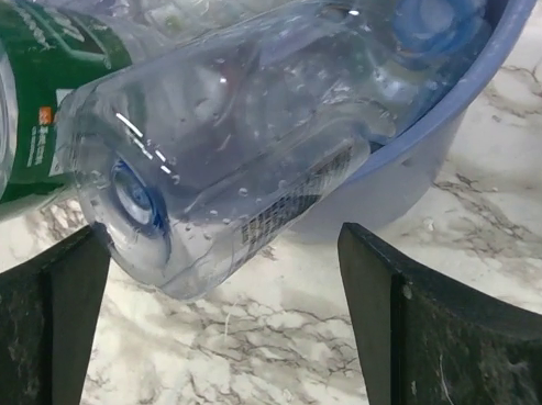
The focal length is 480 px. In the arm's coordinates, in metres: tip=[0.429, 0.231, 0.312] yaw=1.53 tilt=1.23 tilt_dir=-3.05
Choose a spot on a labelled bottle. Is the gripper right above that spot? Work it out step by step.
Labelled bottle: pixel (211, 137)
Spot straight below the gripper: (221, 231)
Gap right in the picture: about 0.005 m (measured in the arm's xy plane; from this camera angle, the point appears left of the landing spot)
Gap up in the picture: about 0.023 m
Picture right, in the arm's axes = (cos(yaw), sin(yaw)) = (cos(1.53), sin(1.53)) = (0.041, 0.999)
Picture up, in the arm's axes = (-sin(yaw), cos(yaw)) = (-0.999, 0.041)
Move = gap right * picture right + gap up * picture up = 0.005 * (0.041, 0.999) + 0.023 * (-0.999, 0.041) = (-0.023, 0.006) m
Goal = tip + move = (0.429, 0.231) + (-0.023, 0.006) = (0.406, 0.237) m
Length of the move = sqrt((-0.023)^2 + 0.006^2) = 0.024 m
Lined up (within 0.02 m)? 0.024 >= 0.02, so no
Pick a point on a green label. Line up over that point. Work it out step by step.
Green label: pixel (63, 49)
Spot straight below the gripper: (221, 231)
Gap right in the picture: about -0.030 m
Gap up in the picture: about 0.045 m
Picture right, in the arm's axes = (cos(yaw), sin(yaw)) = (cos(1.53), sin(1.53)) = (0.041, 0.999)
Picture up, in the arm's axes = (-sin(yaw), cos(yaw)) = (-0.999, 0.041)
Move = gap right * picture right + gap up * picture up = -0.030 * (0.041, 0.999) + 0.045 * (-0.999, 0.041) = (-0.046, -0.028) m
Goal = tip + move = (0.429, 0.231) + (-0.046, -0.028) = (0.383, 0.203) m
Length of the move = sqrt((-0.046)^2 + (-0.028)^2) = 0.054 m
Already lined up (within 0.02 m)? 0.054 >= 0.02, so no
